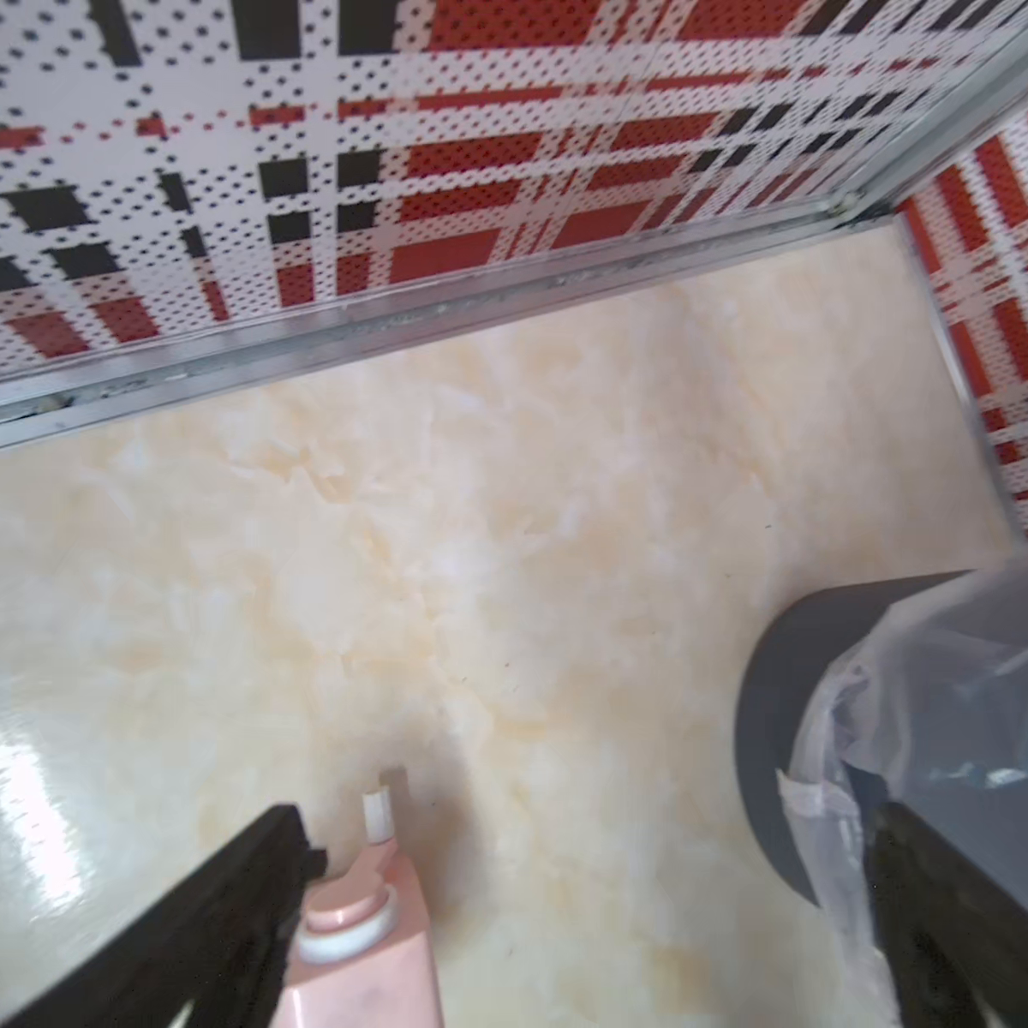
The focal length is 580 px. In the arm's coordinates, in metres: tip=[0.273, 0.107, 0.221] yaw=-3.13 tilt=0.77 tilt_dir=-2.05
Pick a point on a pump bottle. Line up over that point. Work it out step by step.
Pump bottle: pixel (364, 952)
Spot straight below the gripper: (402, 696)
Offset right in the image ~ -0.019 m
Offset up in the image ~ -0.073 m
Image right, in the arm's axes = (cos(yaw), sin(yaw)) = (cos(-3.13), sin(-3.13)) = (-1.000, -0.012)
Image up, in the arm's axes = (-sin(yaw), cos(yaw)) = (0.012, -1.000)
Move = offset right * image right + offset up * image up = -0.019 * (-1.000, -0.012) + (-0.073) * (0.012, -1.000) = (0.018, 0.073) m
Goal = tip + move = (0.273, 0.107) + (0.018, 0.073) = (0.291, 0.180) m
Length of the move = sqrt(0.018**2 + 0.073**2) = 0.075 m
Lined up already (within 0.02 m)? 0.075 >= 0.02, so no
